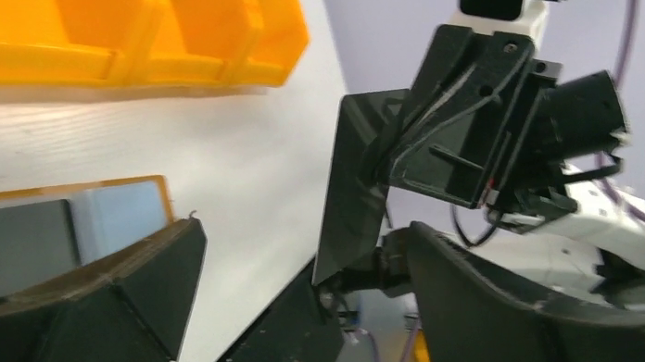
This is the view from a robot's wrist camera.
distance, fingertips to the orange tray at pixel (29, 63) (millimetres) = 179
